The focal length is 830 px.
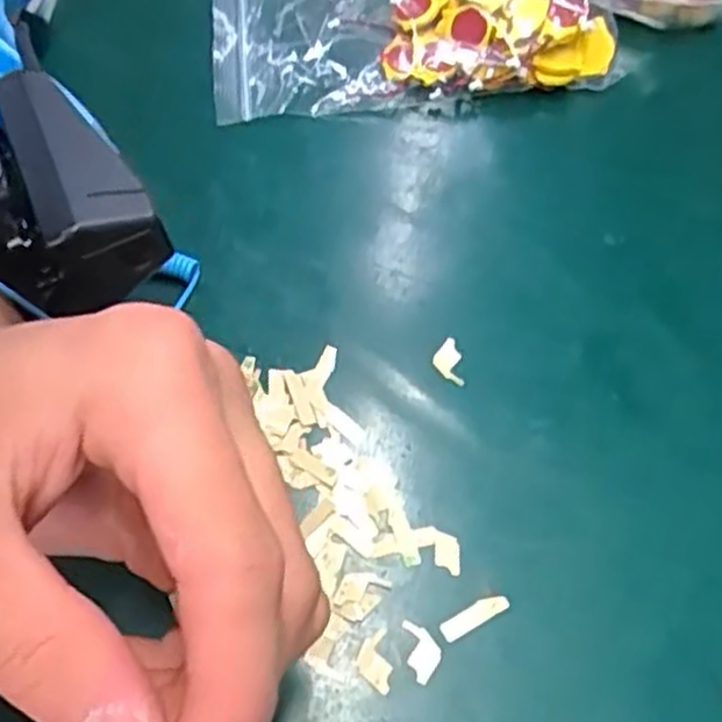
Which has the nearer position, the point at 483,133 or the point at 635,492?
the point at 635,492

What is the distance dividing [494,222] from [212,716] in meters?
0.222

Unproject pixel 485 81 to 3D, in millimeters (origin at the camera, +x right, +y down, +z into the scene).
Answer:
(51, -115, 345)

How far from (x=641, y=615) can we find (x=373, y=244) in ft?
0.512

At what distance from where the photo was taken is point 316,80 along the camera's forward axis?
34.4 cm

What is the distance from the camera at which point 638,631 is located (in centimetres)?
24.9

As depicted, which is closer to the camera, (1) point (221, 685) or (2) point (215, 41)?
(1) point (221, 685)

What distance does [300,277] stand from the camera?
306mm

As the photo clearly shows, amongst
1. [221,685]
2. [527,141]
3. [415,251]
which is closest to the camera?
[221,685]

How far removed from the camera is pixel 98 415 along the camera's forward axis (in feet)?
0.507

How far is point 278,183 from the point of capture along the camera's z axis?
0.327 m

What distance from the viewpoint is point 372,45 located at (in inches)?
13.92

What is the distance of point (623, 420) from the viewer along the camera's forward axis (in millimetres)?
284

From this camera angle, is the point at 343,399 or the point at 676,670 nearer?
the point at 676,670

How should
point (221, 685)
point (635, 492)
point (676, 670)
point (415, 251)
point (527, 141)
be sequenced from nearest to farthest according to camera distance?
1. point (221, 685)
2. point (676, 670)
3. point (635, 492)
4. point (415, 251)
5. point (527, 141)

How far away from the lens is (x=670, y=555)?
262mm

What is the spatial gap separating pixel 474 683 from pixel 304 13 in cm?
28.1

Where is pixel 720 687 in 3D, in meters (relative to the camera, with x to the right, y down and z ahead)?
(0.103, 0.094, 0.242)

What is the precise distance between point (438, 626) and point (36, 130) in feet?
0.595

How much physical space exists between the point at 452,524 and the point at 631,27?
0.800 feet

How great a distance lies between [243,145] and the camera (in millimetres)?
335

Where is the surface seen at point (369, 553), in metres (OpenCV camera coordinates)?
(0.002, 0.059, 0.257)

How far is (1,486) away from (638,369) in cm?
21.6
